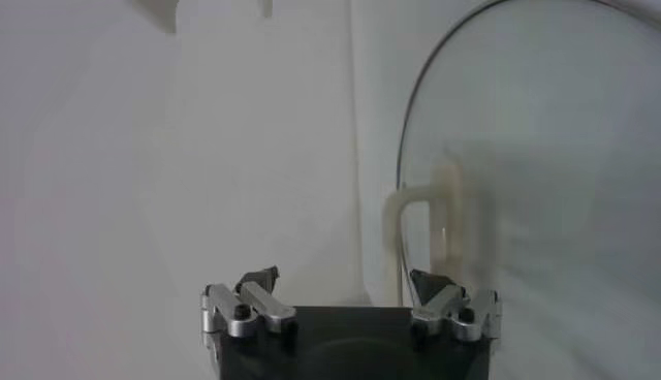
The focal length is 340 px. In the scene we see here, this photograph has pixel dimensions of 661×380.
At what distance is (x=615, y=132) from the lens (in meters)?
0.125

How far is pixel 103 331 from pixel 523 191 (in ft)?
1.963

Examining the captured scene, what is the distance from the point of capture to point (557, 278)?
0.522 ft

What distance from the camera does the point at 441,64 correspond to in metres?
0.237

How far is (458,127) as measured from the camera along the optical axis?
0.226 m

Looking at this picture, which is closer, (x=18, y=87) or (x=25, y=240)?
(x=18, y=87)

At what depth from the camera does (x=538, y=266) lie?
16.9 cm

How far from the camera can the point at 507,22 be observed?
0.170 m

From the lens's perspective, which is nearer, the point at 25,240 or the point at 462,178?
the point at 462,178

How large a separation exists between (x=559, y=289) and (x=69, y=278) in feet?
1.926

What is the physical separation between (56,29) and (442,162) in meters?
0.475

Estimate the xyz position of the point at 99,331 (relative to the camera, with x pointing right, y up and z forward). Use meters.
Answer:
(-0.353, -0.213, 0.510)

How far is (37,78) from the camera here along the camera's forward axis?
16.33 inches

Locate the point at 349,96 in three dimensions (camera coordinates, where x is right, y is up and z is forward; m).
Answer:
(0.025, 0.135, 0.484)

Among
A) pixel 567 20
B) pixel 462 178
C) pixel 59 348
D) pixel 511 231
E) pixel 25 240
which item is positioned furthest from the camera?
pixel 59 348

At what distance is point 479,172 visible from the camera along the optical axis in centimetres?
20.6

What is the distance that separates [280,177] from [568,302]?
1.301 feet

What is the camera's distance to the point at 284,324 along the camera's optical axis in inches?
5.77

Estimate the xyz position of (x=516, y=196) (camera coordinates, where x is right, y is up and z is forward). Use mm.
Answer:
(97, -3, 178)

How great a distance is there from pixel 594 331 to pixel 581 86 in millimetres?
104

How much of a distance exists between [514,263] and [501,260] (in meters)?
0.011

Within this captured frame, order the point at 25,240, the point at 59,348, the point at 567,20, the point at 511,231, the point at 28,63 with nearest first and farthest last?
the point at 567,20, the point at 511,231, the point at 28,63, the point at 25,240, the point at 59,348
